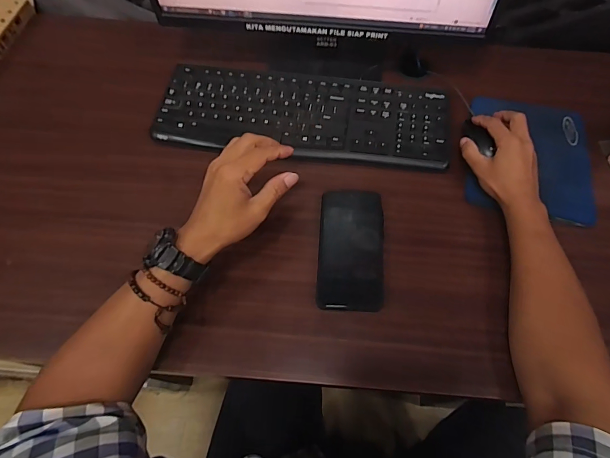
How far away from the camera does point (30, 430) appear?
330 mm

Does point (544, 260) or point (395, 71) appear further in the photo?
point (395, 71)

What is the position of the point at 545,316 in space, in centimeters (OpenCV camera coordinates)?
(25.0, 9.1, 34.9)

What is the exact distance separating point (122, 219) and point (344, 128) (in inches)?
14.19

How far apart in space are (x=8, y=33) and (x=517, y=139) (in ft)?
2.818

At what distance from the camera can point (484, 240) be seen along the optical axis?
1.455 feet

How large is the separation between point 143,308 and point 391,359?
26.9 cm

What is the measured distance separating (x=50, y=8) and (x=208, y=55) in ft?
1.067

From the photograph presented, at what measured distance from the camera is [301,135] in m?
0.530

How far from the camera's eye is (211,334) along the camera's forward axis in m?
0.427

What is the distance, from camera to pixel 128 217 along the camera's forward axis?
574 millimetres

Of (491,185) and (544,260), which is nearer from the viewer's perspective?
(544,260)

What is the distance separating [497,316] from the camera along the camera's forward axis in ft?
1.305

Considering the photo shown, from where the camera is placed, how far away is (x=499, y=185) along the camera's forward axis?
0.441 meters

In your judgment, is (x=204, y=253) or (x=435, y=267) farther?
(x=435, y=267)

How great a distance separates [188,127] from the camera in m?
0.557

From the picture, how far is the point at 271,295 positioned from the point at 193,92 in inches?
13.71

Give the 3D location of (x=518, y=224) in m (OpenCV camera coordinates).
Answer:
(0.261, -0.006, 0.415)

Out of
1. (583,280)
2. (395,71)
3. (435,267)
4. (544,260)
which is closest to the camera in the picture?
(544,260)

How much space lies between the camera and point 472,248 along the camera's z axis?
0.443m

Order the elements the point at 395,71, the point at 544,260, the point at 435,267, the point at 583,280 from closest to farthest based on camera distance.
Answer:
the point at 544,260 < the point at 435,267 < the point at 583,280 < the point at 395,71

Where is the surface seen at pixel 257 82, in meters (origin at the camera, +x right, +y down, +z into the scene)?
(-0.073, -0.230, 0.576)

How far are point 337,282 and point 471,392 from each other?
191 mm
